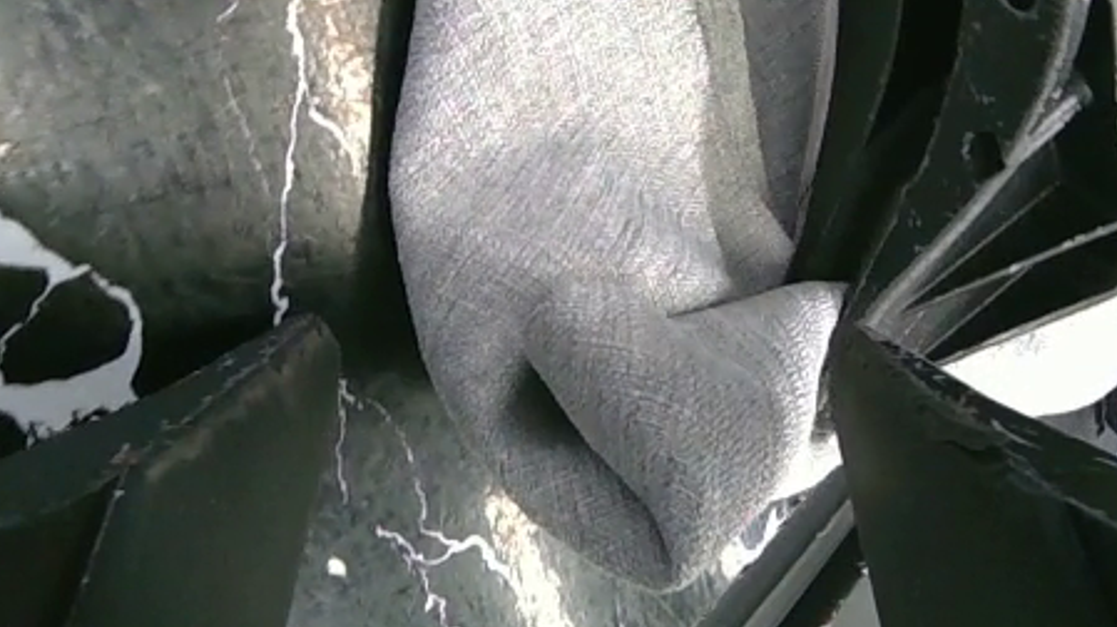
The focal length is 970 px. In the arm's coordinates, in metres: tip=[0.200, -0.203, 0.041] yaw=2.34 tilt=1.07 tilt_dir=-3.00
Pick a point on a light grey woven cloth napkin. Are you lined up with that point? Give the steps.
Light grey woven cloth napkin: pixel (615, 85)
Spot straight below the gripper: (508, 329)
Gap right in the picture ≈ 0.030 m
Gap up in the picture ≈ 0.043 m
Picture right, in the arm's axes = (cos(yaw), sin(yaw)) = (cos(2.34), sin(2.34)) = (-0.696, 0.718)
Picture up, in the arm's axes = (-sin(yaw), cos(yaw)) = (-0.718, -0.696)
Move = gap right × picture right + gap up × picture up = 0.030 × (-0.696, 0.718) + 0.043 × (-0.718, -0.696) = (-0.052, -0.008) m
Target = tip + move = (0.200, -0.203) + (-0.052, -0.008) = (0.148, -0.211) m
Length of the move = √((-0.052)² + (-0.008)²) = 0.053 m
Lined up (within 0.02 m)? 0.053 ≥ 0.02, so no
